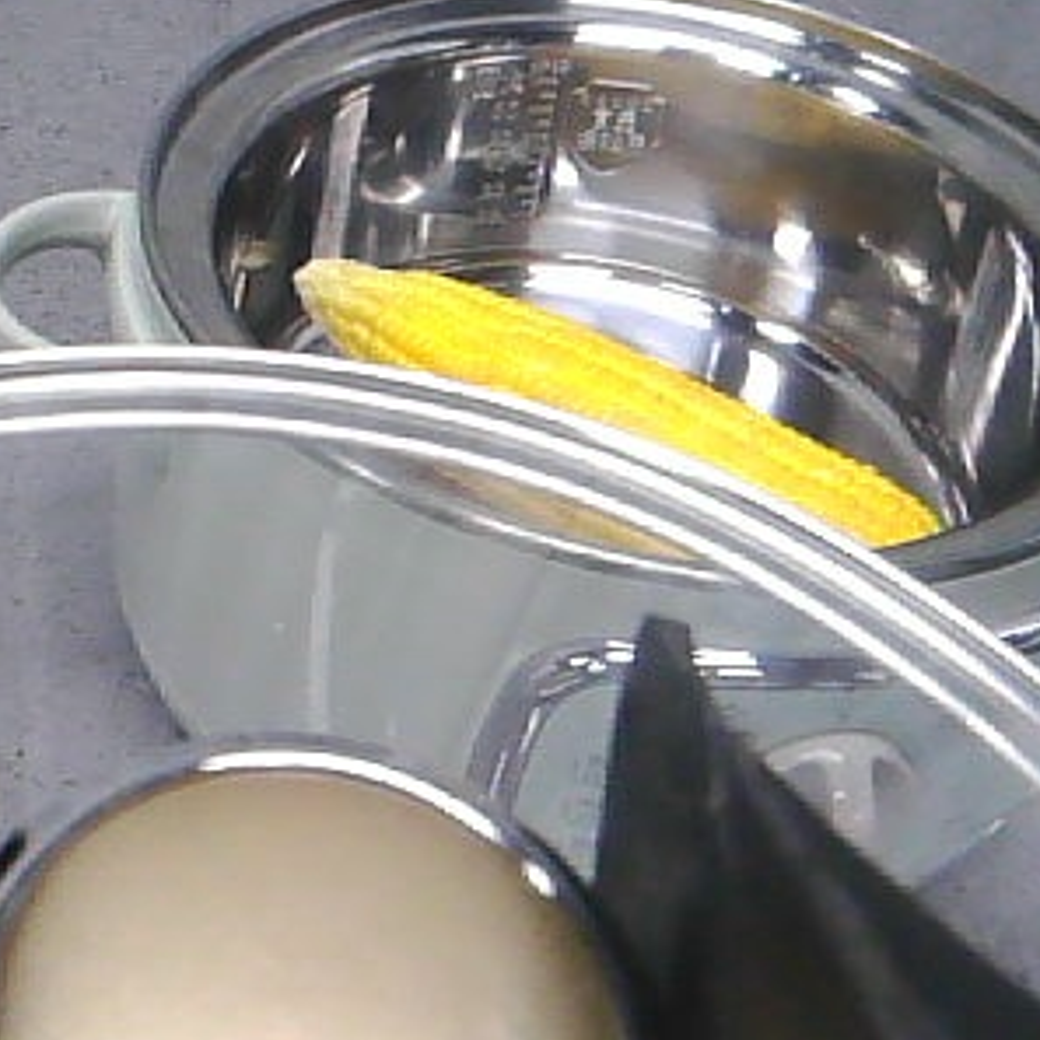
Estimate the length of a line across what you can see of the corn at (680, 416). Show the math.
Physical size: about 16.7 cm
Opposite edges: (295, 277), (927, 506)
Size in the image = sqrt((927 - 295)^2 + (506 - 277)^2) = 672 px
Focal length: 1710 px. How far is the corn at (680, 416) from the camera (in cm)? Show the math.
Distance = focal length * physical size / size in the image = 1710 * 16.7 / 672 = 42.5 cm
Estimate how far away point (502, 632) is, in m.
0.302
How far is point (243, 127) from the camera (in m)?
0.415
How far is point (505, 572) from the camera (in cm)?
28.9
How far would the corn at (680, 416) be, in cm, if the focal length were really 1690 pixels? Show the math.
Distance = focal length * physical size / size in the image = 1690 * 16.7 / 672 = 42.0 cm
